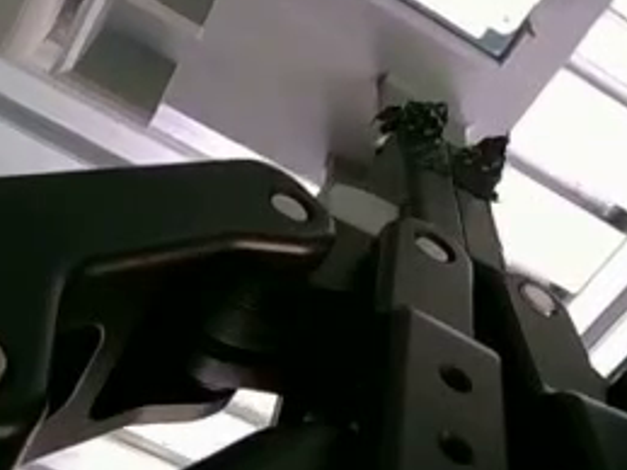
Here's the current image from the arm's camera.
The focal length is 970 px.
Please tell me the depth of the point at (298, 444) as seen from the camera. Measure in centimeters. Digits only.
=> 8.6
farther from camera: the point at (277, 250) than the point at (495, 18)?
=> no
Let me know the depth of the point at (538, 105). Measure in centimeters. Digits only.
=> 33.0
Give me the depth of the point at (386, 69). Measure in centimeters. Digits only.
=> 31.9
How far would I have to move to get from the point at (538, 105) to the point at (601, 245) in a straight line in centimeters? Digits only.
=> 6.5
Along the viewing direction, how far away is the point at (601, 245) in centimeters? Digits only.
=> 35.8
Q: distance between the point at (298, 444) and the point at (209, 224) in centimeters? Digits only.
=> 2.9
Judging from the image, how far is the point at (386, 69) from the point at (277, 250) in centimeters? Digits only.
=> 22.1
